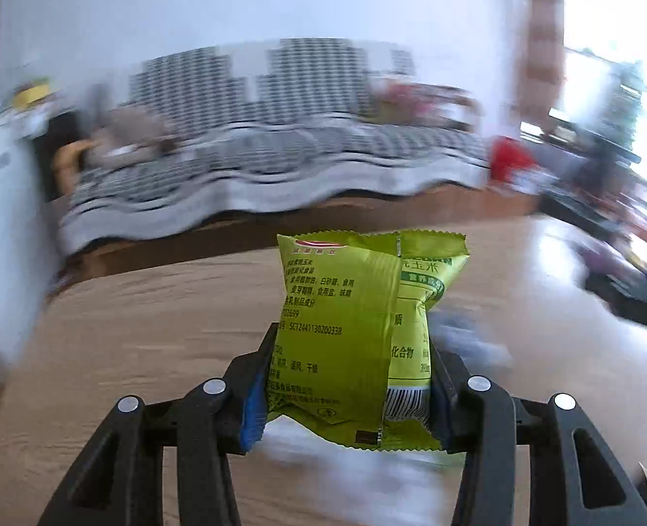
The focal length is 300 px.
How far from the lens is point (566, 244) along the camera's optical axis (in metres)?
0.481

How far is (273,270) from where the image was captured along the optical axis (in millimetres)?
454

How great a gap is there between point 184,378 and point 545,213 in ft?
5.184

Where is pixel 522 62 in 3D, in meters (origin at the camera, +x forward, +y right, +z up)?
(1.610, 1.555, 1.592)

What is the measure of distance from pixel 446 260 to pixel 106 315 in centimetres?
47.2

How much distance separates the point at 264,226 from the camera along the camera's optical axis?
0.987m

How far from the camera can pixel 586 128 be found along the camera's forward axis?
1.630 meters

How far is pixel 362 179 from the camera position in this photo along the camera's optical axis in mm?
1001

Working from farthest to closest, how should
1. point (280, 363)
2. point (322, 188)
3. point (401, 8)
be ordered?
point (401, 8)
point (322, 188)
point (280, 363)

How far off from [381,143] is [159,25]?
1.278 m

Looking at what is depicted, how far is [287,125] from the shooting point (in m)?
1.288

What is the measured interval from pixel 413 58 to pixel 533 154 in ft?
5.079

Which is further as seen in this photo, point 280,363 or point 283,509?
point 283,509

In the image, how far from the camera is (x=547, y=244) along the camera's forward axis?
485mm

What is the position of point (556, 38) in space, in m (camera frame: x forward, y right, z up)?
(1.252, 1.712, 1.680)

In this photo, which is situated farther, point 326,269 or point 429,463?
point 429,463

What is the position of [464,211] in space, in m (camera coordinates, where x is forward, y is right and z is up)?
(1.458, 0.745, 0.271)

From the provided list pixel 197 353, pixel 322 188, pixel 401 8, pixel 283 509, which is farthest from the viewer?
pixel 401 8

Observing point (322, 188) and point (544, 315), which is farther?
point (322, 188)

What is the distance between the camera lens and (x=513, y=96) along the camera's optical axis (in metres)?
1.835

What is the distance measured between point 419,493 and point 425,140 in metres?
1.117

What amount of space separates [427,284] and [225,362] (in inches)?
11.15

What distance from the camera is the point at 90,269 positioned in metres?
0.849
